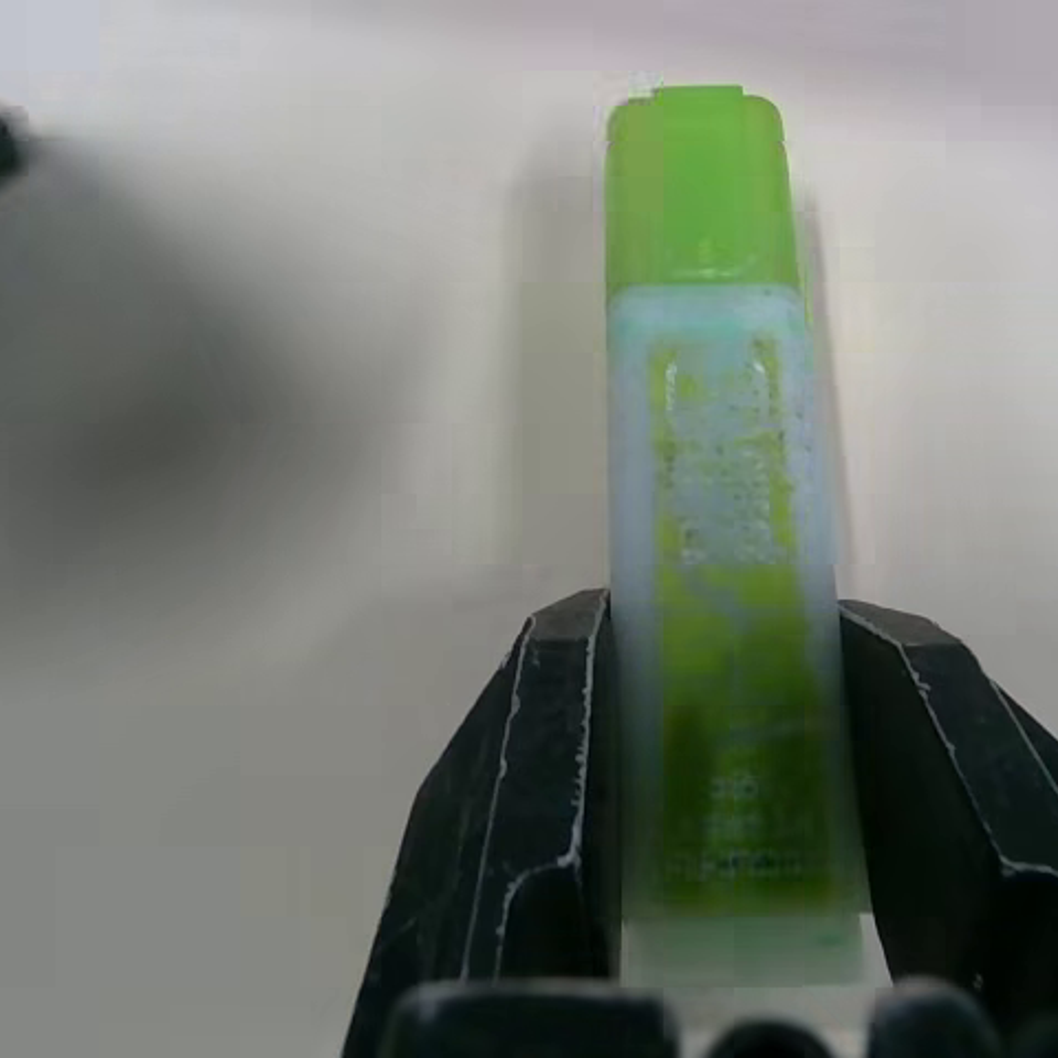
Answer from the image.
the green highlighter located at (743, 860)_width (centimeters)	2.2
